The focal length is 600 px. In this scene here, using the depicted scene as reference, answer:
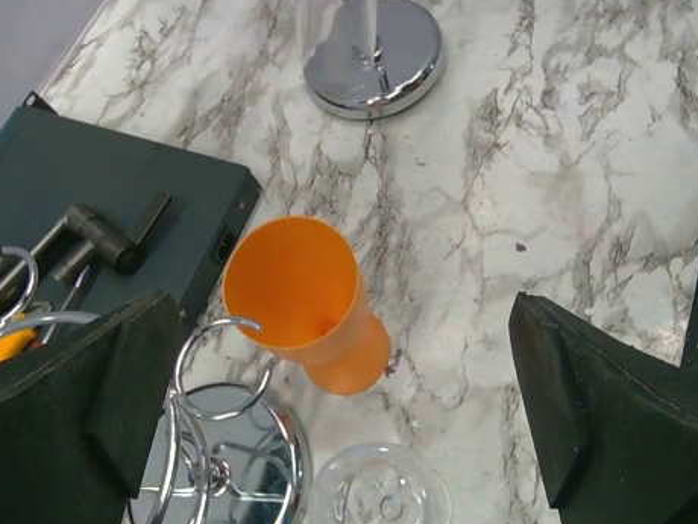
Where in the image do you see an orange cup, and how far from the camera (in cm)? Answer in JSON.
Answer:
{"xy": [305, 319], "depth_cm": 44.0}

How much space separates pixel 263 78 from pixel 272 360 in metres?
0.311

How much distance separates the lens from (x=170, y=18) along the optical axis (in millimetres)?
698

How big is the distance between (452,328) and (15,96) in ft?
1.819

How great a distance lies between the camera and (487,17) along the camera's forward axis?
1.992ft

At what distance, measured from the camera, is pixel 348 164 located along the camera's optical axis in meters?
0.571

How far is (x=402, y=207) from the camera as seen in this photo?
0.542m

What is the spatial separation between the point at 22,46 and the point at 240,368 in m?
0.455

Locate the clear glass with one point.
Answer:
[380, 514]

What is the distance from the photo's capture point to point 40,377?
0.307 feet

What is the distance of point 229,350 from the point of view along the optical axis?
1.718 feet

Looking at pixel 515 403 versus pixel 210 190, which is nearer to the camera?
pixel 515 403

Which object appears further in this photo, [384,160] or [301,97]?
[301,97]

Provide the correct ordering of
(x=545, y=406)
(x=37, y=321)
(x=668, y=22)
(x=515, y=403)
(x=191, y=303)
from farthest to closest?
1. (x=668, y=22)
2. (x=191, y=303)
3. (x=515, y=403)
4. (x=37, y=321)
5. (x=545, y=406)

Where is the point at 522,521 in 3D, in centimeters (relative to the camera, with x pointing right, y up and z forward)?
(12.5, -18.6, 42.8)

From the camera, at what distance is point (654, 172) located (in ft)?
1.663

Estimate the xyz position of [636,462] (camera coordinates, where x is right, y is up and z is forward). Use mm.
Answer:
(41, -29, 85)

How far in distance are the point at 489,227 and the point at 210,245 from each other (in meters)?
0.244

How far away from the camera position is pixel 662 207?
494 millimetres
